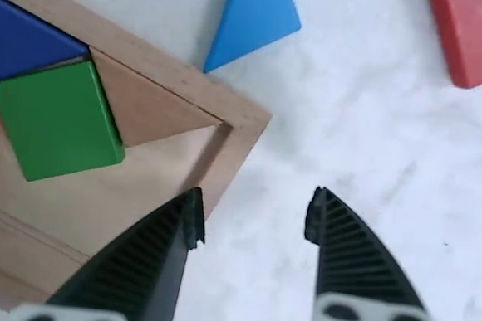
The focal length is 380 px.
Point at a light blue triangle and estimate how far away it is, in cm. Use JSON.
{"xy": [254, 7], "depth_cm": 12.0}
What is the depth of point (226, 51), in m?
0.123
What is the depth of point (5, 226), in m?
0.151
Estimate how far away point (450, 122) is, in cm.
13.9
